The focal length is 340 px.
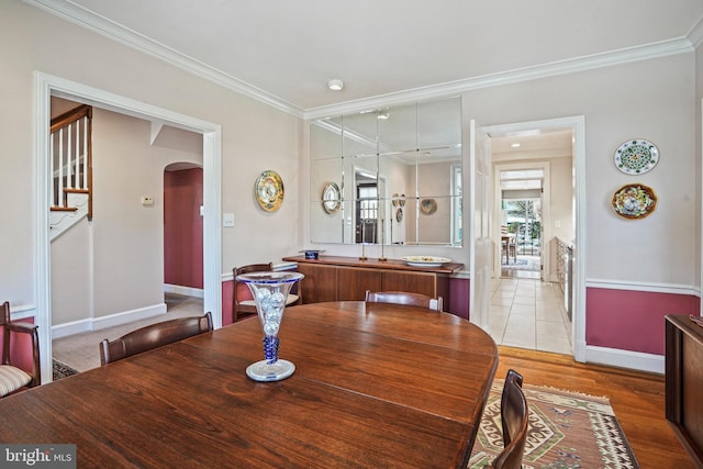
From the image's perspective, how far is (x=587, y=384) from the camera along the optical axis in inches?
101

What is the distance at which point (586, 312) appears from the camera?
9.80 feet

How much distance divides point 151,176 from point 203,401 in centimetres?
432

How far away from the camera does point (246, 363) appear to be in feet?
3.93

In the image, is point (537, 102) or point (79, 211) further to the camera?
point (79, 211)

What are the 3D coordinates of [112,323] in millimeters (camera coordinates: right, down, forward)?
(-2791, 1040, 4000)

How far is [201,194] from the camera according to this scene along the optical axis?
561cm

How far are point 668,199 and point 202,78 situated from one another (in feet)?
13.1

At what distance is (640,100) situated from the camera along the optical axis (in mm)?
2773

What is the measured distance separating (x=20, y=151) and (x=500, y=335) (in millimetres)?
4240

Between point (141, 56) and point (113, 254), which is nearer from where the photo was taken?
point (141, 56)

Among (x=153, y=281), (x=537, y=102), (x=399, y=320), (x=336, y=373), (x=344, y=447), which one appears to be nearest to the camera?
(x=344, y=447)

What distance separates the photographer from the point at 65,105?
4195mm

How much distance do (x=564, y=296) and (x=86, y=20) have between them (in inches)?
251

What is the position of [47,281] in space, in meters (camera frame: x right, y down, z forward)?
(-1.90, 0.30, 2.14)

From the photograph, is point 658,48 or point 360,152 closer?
point 658,48

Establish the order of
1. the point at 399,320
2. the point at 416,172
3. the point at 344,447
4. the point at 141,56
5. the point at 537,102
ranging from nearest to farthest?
the point at 344,447
the point at 399,320
the point at 141,56
the point at 537,102
the point at 416,172

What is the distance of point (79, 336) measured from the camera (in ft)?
11.8

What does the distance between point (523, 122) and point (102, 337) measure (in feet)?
15.5

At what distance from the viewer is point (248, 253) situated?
358 centimetres

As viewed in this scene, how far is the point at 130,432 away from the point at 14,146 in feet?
6.97

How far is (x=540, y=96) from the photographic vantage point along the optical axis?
3.11 meters

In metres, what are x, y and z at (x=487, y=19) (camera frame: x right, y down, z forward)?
(0.91, -1.45, 2.30)
